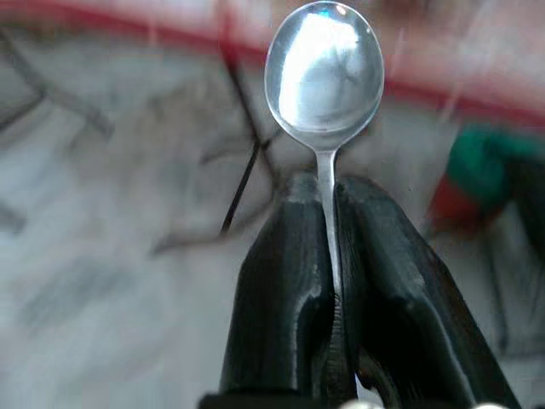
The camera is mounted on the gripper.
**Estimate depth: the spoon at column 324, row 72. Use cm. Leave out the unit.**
11.7

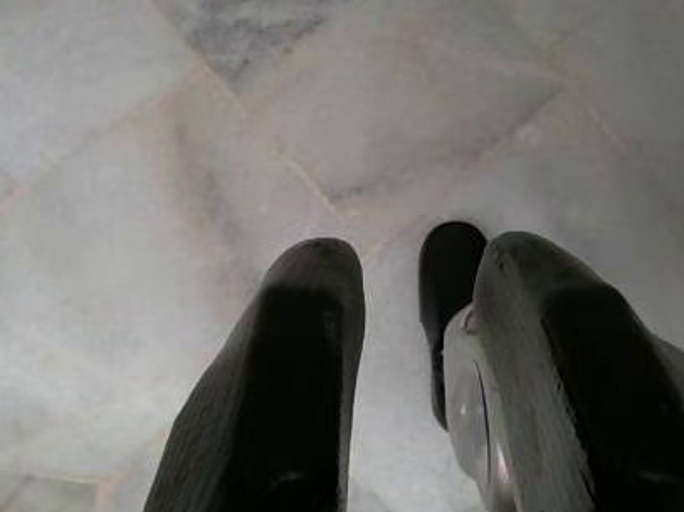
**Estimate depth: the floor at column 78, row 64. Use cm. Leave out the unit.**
69.4

